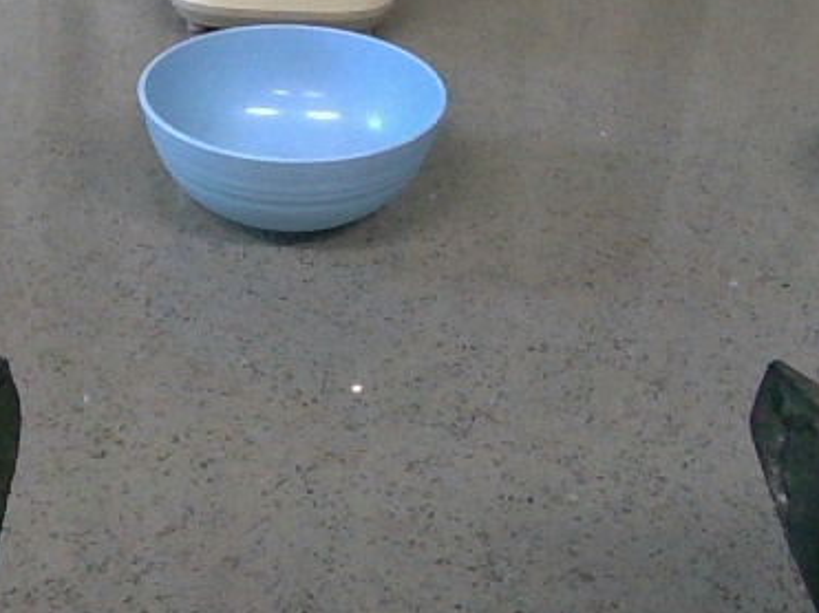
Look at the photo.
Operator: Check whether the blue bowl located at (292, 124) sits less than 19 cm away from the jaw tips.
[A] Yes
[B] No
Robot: B
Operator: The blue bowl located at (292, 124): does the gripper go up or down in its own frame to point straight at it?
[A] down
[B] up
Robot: A
